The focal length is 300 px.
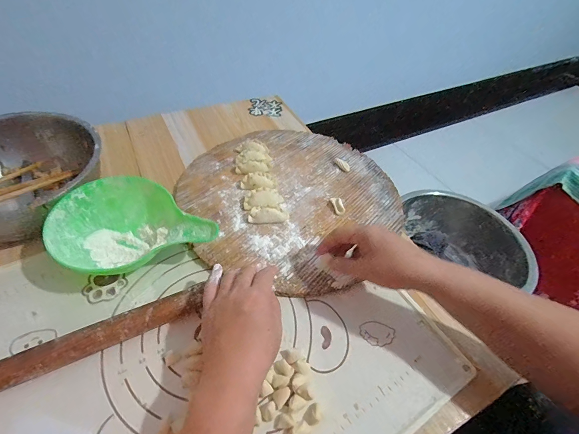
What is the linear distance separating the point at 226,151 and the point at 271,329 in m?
0.371

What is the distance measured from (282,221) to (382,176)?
0.721 feet

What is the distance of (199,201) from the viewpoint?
0.467 m

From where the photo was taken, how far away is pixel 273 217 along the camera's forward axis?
44.2cm

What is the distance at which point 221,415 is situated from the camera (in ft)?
0.792

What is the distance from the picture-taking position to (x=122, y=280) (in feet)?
1.257

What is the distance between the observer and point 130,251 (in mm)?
409

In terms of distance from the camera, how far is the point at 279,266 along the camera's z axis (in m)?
0.401

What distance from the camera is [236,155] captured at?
54.6cm

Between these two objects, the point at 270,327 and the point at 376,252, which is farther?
the point at 376,252

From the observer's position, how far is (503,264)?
67.6 centimetres

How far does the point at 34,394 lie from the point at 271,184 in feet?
1.224

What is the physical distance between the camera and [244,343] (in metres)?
0.268

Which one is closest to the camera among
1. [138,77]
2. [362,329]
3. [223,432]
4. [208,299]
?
[223,432]

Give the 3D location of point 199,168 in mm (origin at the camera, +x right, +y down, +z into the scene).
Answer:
(-155, -83, 523)

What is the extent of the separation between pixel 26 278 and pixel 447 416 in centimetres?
51.3

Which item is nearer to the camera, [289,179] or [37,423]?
[37,423]

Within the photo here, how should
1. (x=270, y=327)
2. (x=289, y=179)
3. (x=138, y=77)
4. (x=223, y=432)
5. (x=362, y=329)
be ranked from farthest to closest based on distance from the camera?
(x=138, y=77)
(x=289, y=179)
(x=362, y=329)
(x=270, y=327)
(x=223, y=432)

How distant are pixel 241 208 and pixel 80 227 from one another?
0.214m

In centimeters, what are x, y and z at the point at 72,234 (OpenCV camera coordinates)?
(-27.9, 2.3, 38.9)

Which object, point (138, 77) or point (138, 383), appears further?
point (138, 77)

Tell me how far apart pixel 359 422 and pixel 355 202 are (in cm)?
30.3

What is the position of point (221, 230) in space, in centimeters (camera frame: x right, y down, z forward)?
(-9.7, 2.0, 43.3)
